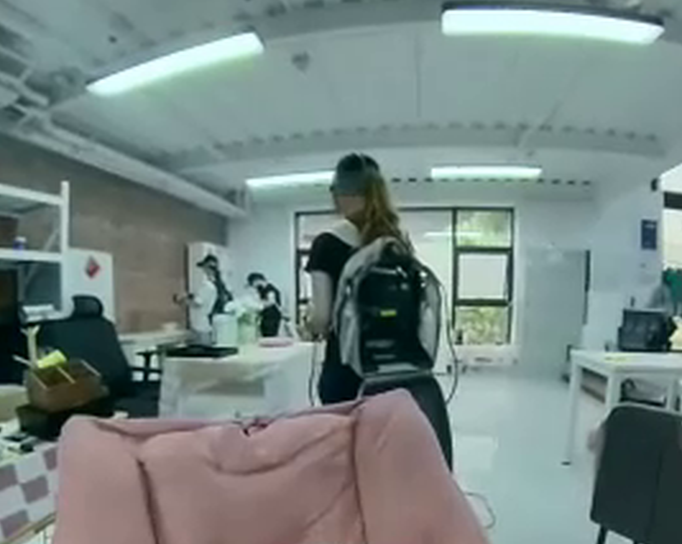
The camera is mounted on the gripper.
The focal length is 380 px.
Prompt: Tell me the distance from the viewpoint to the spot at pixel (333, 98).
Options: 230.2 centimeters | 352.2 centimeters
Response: 352.2 centimeters

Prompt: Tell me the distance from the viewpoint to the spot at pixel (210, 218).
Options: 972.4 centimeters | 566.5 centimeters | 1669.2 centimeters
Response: 566.5 centimeters

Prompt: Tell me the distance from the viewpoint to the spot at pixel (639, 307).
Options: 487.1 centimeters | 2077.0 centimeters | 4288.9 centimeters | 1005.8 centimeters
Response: 487.1 centimeters

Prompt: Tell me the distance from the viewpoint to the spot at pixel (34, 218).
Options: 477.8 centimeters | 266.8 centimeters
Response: 266.8 centimeters

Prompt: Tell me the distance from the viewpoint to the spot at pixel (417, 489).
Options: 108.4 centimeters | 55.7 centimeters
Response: 55.7 centimeters

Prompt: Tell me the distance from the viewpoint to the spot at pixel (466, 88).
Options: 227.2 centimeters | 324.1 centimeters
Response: 324.1 centimeters

